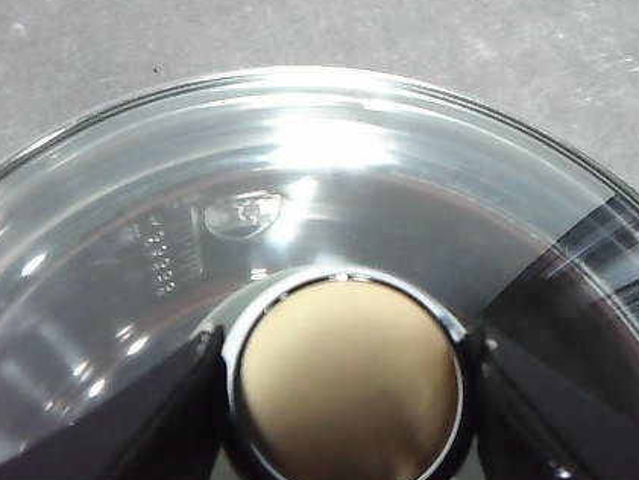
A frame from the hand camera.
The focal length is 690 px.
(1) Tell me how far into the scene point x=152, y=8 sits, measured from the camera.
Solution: about 17.0 inches
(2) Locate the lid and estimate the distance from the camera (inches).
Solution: x=78, y=284, 7.1 inches
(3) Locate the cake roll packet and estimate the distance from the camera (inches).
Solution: not in the image
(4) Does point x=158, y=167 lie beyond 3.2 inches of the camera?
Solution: yes
